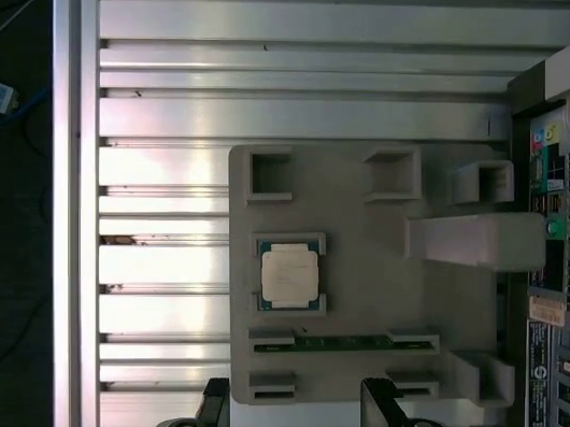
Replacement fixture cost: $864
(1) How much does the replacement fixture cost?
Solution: The replacement fixture costs $864.
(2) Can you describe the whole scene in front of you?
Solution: I'm looking down at a grey fixture with several raised holders, resting on a ridged silver metal surface. A square chip with a metallic top and a thin green circuit board sit in some of the holders. Dark gripper fingers show at the bottom edge, and part of a larger circuit board with colourful ports is visible on the right.
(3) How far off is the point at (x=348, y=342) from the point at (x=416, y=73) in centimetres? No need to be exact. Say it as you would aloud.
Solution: twenty-three centimetres
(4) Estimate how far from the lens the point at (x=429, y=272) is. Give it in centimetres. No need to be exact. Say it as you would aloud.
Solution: thirty-five centimetres
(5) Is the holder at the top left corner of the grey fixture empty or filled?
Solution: It is empty.
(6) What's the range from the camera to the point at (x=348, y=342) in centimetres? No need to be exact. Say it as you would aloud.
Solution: thirty-four centimetres
